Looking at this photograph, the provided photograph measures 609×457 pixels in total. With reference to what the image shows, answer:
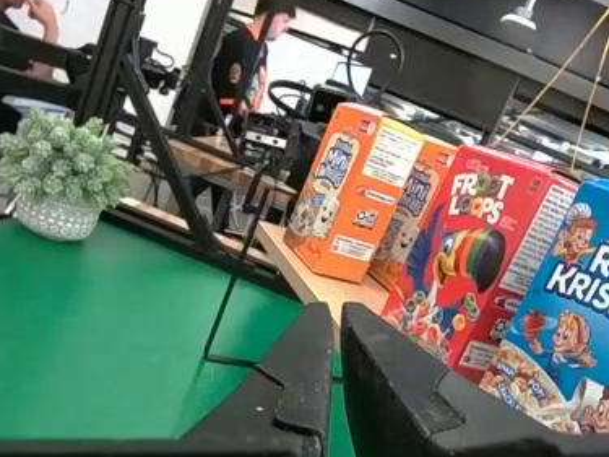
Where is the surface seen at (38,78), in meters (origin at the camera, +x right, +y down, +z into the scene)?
(-0.425, -0.239, 0.840)

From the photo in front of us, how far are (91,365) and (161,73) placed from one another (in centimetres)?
174.5

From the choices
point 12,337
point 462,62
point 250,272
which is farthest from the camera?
point 462,62

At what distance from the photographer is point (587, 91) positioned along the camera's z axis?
13.555 feet

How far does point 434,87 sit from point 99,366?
4.155 metres

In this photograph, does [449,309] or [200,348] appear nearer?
[449,309]

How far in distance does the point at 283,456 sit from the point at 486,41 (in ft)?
14.994

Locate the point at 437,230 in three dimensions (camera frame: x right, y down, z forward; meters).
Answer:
(0.076, 0.001, 0.306)

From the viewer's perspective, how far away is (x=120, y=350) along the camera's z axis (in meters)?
0.461

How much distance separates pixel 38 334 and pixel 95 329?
2.05 inches

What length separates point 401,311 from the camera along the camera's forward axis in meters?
0.317

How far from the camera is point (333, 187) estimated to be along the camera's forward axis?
38.9 centimetres

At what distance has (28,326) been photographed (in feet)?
1.452

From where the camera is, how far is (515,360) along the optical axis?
0.225 m

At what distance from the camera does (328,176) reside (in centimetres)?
39.8

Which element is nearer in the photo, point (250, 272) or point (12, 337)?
point (12, 337)

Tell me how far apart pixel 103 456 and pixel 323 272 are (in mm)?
352

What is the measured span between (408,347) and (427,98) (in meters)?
4.382

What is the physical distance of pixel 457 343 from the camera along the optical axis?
0.270m

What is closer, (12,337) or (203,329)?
(12,337)

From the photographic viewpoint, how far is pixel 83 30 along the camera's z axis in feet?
11.642

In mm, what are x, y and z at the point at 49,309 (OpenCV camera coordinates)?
(-235, 75, 481)

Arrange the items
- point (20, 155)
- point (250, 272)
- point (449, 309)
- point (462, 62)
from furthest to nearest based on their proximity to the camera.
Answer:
point (462, 62) > point (250, 272) > point (20, 155) > point (449, 309)
